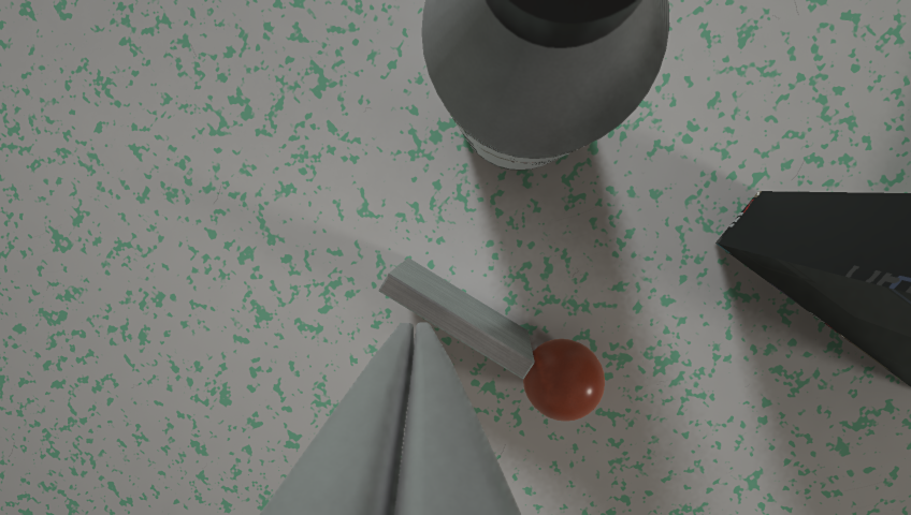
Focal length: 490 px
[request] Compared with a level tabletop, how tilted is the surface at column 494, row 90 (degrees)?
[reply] 63
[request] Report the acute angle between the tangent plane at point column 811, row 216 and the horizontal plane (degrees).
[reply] 90
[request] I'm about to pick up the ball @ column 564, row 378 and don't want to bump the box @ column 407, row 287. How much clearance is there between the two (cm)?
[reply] 0.4
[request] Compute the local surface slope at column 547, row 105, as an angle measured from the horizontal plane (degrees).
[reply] 63
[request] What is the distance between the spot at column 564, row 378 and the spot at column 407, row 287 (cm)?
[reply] 8.2
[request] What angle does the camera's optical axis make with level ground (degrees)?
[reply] 81
